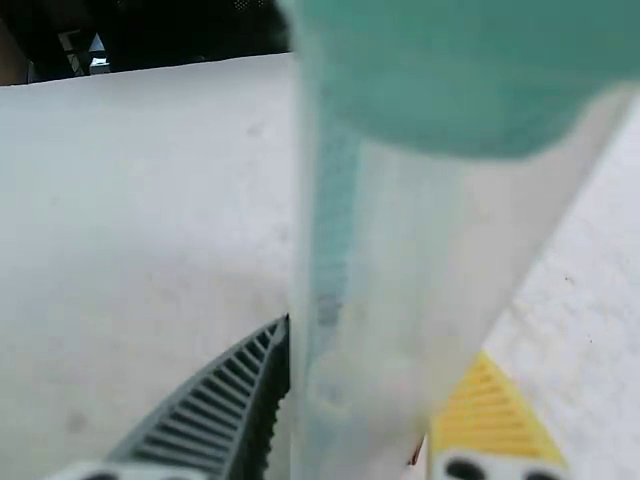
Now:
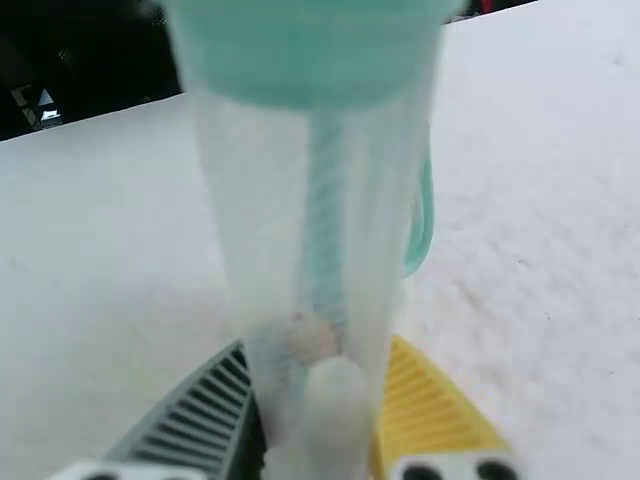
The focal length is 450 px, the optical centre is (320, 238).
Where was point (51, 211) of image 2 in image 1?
[96, 157]
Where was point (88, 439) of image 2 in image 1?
[113, 387]
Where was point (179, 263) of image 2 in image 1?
[219, 227]
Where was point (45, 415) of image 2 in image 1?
[72, 356]
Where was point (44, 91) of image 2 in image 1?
[96, 37]
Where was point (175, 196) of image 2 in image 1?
[221, 160]
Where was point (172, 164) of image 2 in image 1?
[221, 128]
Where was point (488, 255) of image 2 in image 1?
[534, 268]
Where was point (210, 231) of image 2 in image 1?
[253, 200]
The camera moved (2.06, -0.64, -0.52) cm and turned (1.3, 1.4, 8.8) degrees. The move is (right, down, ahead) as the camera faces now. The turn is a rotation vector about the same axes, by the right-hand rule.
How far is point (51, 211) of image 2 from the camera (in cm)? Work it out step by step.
Same point in image 1: (96, 157)
Lens distortion: small
With the camera's turn undone = (96, 157) rotated by (-1.3, -1.4, -8.8) degrees = (74, 203)
Shift in x = 74 − 51 = 23 px
Pixels from centre = 74 − 320 = -246 px
Depth = (focal length × move right − pixels from centre × move ahead) / shift = (450 × 2.06 − (-246) × (-0.52)) / 23 = (927 − 127.92) / 23 = 799.08 / 23 = 34.7 cm
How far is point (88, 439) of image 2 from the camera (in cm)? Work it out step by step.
Same point in image 1: (113, 387)
Lens distortion: small
With the camera's turn undone = (113, 387) rotated by (-1.3, -1.4, -8.8) degrees = (124, 432)
Shift in x = 124 − 88 = 36 px
Pixels from centre = 124 − 320 = -196 px
Depth = (focal length × move right − pixels from centre × move ahead) / shift = (450 × 2.06 − (-196) × (-0.52)) / 36 = (927 − 101.92) / 36 = 825.08 / 36 = 22.9 cm
